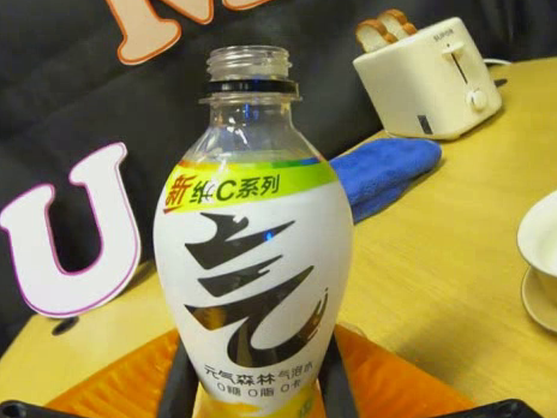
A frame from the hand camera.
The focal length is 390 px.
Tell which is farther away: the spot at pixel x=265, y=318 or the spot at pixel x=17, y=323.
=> the spot at pixel x=17, y=323
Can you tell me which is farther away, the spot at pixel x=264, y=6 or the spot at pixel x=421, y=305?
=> the spot at pixel x=264, y=6
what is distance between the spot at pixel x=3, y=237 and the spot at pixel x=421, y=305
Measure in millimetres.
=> approx. 685 mm
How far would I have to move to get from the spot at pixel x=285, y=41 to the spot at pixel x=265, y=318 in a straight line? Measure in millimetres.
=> approx. 683 mm
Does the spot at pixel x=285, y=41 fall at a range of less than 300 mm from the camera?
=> no
